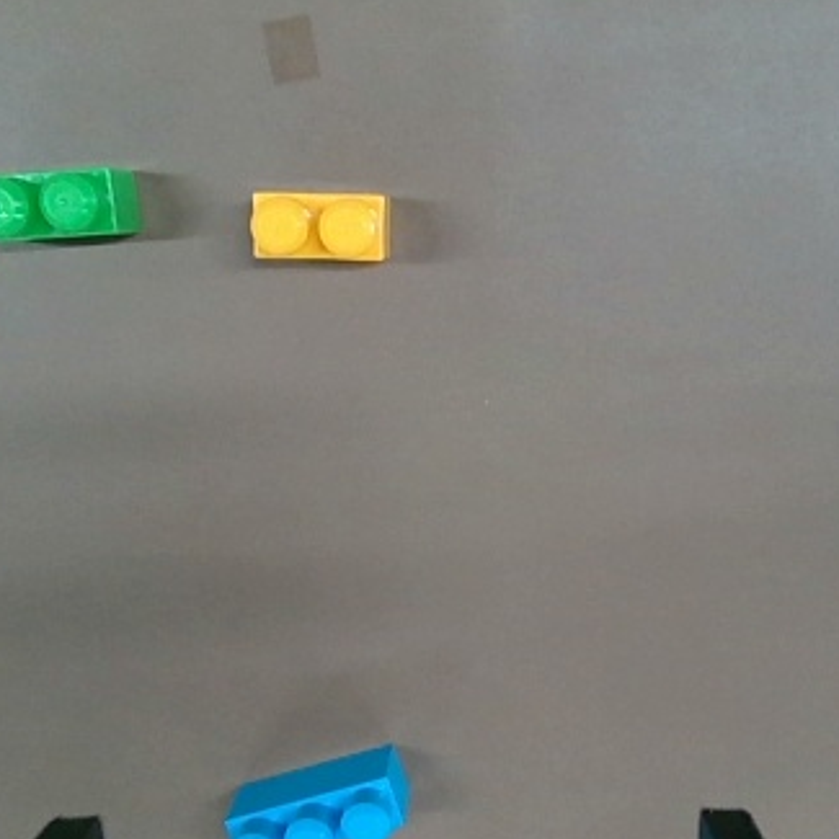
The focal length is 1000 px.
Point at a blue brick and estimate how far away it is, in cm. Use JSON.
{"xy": [313, 809], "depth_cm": 54.7}
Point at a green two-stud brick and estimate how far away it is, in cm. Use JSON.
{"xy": [55, 207], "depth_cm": 45.5}
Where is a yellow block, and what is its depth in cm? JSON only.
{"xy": [321, 225], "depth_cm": 46.7}
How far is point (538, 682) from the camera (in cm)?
56.8
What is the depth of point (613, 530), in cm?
54.8
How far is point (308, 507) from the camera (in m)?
0.55
